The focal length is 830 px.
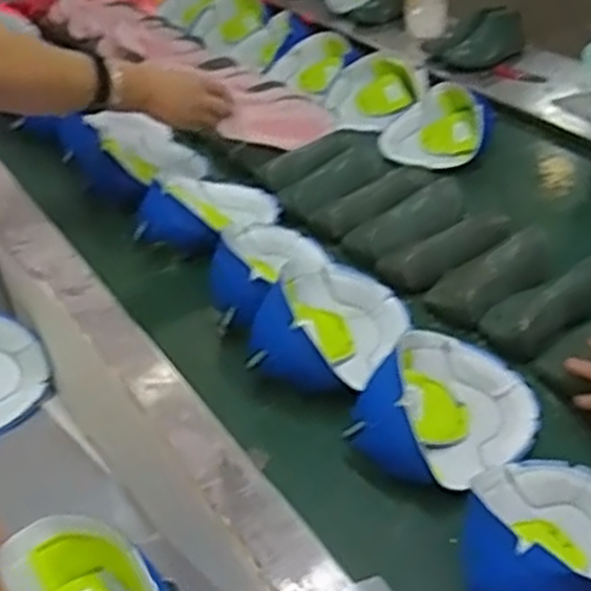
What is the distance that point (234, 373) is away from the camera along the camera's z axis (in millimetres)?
901

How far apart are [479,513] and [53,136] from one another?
3.407 feet

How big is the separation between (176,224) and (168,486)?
490mm

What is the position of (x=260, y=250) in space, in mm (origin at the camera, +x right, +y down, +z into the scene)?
(-41, -55, 1030)

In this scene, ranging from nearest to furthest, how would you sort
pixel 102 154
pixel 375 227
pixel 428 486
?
pixel 428 486, pixel 375 227, pixel 102 154

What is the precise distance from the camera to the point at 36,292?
0.845 m

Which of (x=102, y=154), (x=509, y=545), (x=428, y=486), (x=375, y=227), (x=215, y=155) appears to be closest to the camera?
(x=509, y=545)

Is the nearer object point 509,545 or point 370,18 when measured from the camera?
point 509,545

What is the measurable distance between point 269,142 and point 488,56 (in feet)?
1.855

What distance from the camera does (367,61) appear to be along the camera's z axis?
1474 mm

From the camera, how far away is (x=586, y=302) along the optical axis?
928 mm

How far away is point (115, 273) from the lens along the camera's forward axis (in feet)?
3.760

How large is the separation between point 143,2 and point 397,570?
1777 millimetres

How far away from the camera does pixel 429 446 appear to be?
0.771 meters

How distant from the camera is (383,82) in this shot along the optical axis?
57.40 inches

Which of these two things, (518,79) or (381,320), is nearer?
(381,320)

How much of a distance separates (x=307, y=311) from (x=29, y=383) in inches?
11.32

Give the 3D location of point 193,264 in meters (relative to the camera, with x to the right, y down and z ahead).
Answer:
(-0.129, -0.040, 1.089)

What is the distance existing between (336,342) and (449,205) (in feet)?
1.030

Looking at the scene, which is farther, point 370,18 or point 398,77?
point 370,18

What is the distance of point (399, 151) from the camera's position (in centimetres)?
134.9

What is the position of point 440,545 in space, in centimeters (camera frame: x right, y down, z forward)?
(12.6, 21.7, 70.7)

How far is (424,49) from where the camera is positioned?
166.7 centimetres
